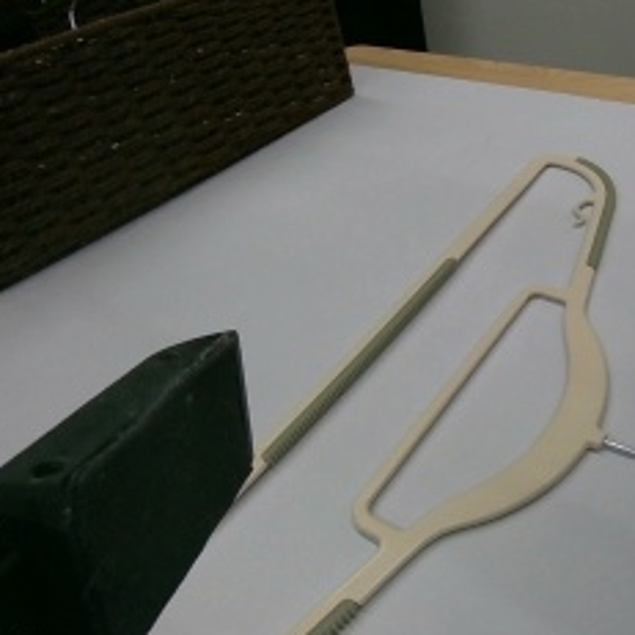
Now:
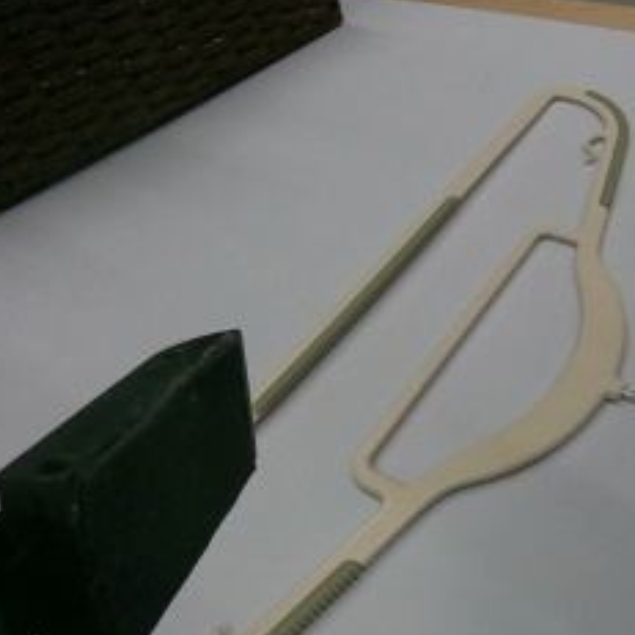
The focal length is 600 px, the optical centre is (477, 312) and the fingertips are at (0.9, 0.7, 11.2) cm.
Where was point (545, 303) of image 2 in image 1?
[535, 358]
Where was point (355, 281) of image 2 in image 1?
[359, 337]
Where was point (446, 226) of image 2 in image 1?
[444, 286]
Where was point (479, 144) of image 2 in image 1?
[477, 208]
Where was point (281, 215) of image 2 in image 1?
[292, 276]
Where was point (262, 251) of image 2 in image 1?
[273, 309]
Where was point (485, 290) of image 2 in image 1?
[479, 345]
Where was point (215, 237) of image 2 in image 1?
[231, 296]
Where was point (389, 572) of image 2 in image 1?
[384, 610]
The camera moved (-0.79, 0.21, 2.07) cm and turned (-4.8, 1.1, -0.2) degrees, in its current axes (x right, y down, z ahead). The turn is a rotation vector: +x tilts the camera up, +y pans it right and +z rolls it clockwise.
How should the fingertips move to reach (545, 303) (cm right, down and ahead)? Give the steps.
Same point in image 1: (535, 358)
Lens distortion: small
With the camera's turn undone = (535, 358) rotated by (4.8, -1.1, 0.2) degrees = (523, 308)
Disparity in x = 523 - 545 = -22 px
Pixels from centre = 523 - 477 = 46 px
Depth = (focal length * move right - pixels from centre * move ahead) / disparity = (600 * (-0.79) - 46 * 2.07) / (-22) = (-474 - 95.22) / (-22) = -569.22 / (-22) = 25.9 cm
Right of the camera = (x - centre x) * depth / focal length = (545 - 477) * 25.9 / 600 = 2.9 cm
Down from the camera = (y - centre y) * depth / focal length = (303 - 312) * 25.9 / 600 = -0.4 cm
Offset = (right, down, depth) - fingertips = (2.9, -0.4, 25.9) - (0.9, 0.7, 11.2) = (2.0, -1.1, 14.7) cm
Between the fingers? no
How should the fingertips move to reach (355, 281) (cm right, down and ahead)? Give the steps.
Same point in image 1: (359, 337)
Lens distortion: small
With the camera's turn undone = (359, 337) rotated by (4.8, -1.1, 0.2) degrees = (347, 286)
Disparity in x = 347 - 355 = -8 px, too small to triangulate
Depth by eye ≈ 28.6 cm
Right of the camera = (x - centre x) * depth / focal length = (355 - 477) * 28.6 / 600 = -5.8 cm
Down from the camera = (y - centre y) * depth / focal length = (281 - 312) * 28.6 / 600 = -1.5 cm
Offset = (right, down, depth) - fingertips = (-5.8, -1.5, 28.6) - (0.9, 0.7, 11.2) = (-6.7, -2.2, 17.4) cm
Between the fingers? no
